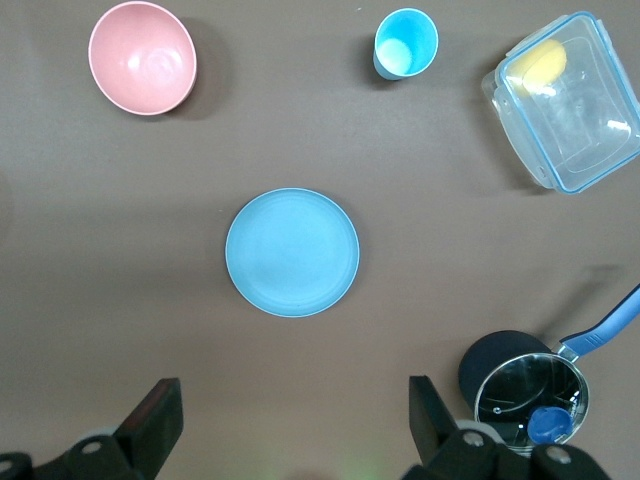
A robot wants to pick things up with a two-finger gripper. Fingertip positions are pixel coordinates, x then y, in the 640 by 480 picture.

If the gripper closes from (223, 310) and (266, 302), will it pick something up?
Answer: No

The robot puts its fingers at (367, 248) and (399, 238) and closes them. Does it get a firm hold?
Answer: No

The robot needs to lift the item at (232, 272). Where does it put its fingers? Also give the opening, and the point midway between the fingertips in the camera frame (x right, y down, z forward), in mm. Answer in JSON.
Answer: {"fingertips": [[257, 316], [273, 287]], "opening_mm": 55, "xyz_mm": [-90, 95, 610]}

